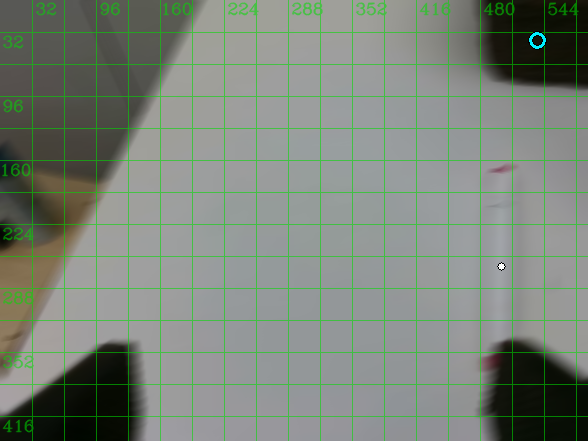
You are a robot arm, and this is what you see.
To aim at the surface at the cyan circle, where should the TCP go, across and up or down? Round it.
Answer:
Go 0.21 meters right and 0.07 meters up.
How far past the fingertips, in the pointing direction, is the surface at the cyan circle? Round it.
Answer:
Around 0.31 meters to go.
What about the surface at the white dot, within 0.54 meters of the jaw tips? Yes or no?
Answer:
Yes
